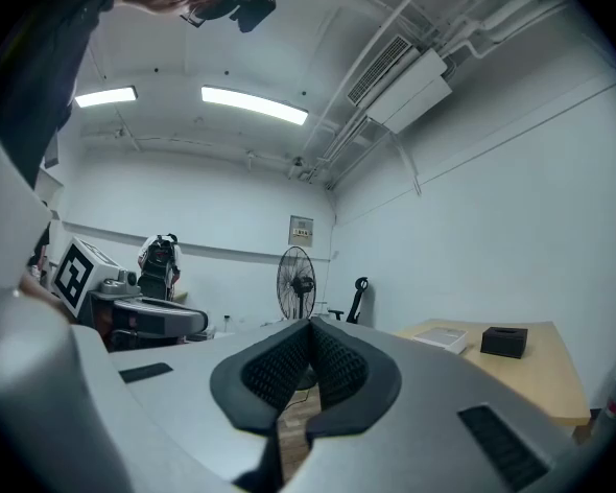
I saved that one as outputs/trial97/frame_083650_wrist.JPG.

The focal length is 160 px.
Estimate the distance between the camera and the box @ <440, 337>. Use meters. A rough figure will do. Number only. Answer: 0.5
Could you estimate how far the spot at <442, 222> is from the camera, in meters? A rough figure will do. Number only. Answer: 1.2
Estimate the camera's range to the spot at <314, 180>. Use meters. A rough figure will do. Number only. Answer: 3.0
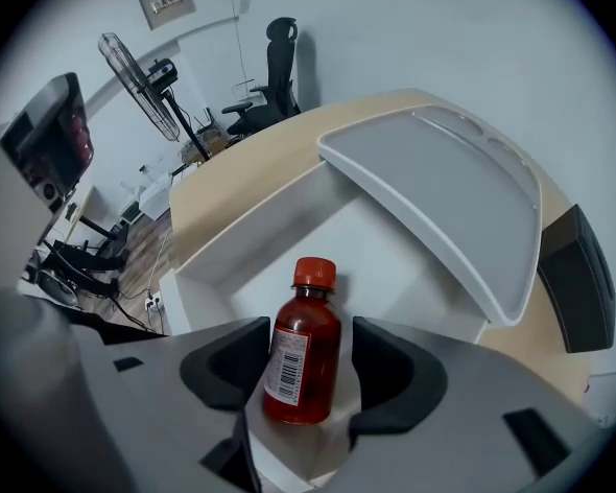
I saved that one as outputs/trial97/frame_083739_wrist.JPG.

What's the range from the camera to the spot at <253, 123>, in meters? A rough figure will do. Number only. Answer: 1.0
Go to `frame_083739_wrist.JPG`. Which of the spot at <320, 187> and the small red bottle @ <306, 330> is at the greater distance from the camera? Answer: spot at <320, 187>
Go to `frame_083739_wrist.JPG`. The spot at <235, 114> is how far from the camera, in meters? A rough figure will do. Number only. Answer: 1.5
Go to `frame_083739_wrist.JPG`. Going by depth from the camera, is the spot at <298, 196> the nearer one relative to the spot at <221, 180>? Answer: yes
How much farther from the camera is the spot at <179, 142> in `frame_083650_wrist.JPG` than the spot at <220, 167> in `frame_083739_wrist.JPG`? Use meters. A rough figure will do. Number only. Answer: 1.6
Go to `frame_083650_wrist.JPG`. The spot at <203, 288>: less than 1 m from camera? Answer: no
